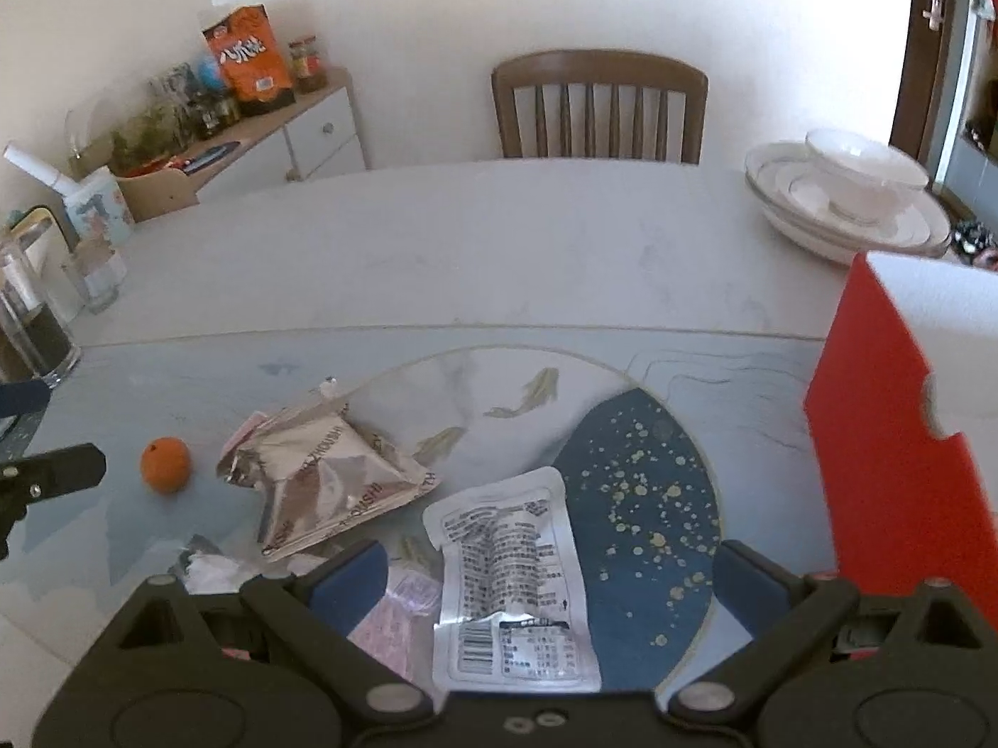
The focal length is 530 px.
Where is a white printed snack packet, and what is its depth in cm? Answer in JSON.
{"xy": [514, 599], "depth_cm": 21.7}
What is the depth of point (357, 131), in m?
1.049
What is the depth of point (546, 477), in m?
0.261
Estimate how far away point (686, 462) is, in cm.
26.3
